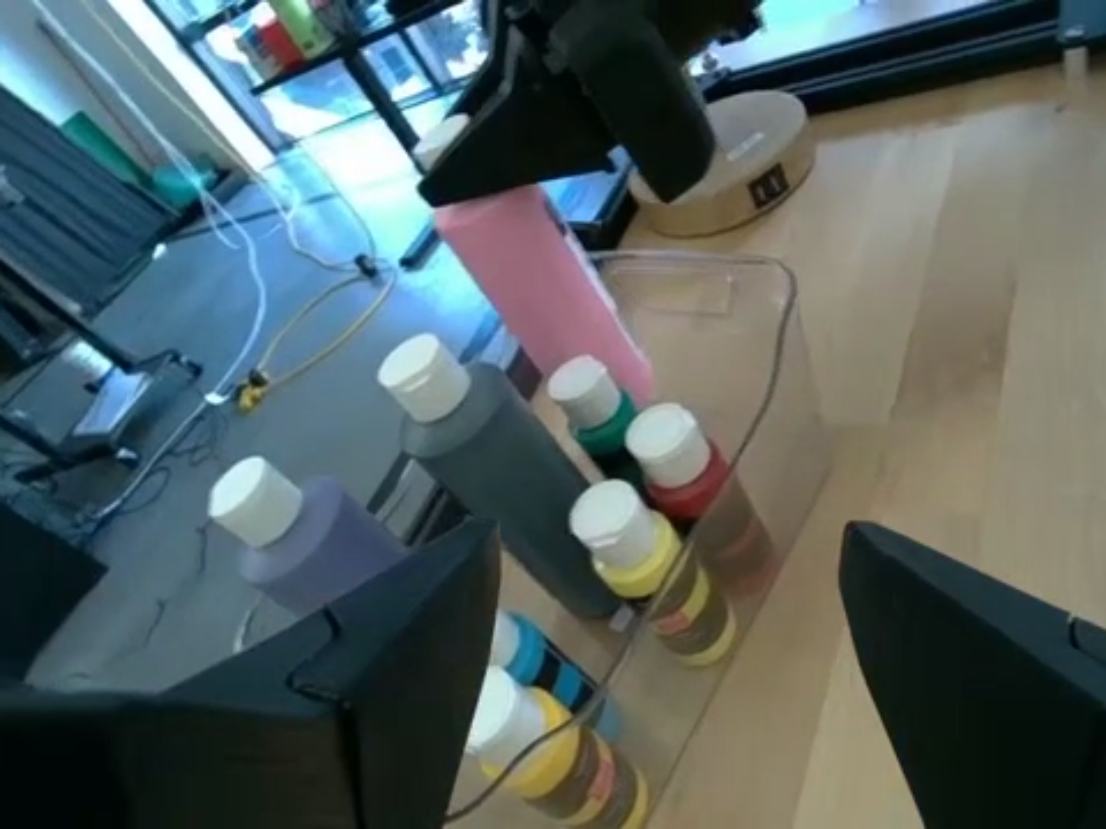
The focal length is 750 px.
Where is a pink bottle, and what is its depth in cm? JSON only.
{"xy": [512, 242], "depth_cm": 31.2}
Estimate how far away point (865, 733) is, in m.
0.279
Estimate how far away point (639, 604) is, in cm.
28.9
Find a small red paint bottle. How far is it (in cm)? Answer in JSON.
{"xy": [697, 493], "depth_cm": 29.2}
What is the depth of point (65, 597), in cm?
229.3
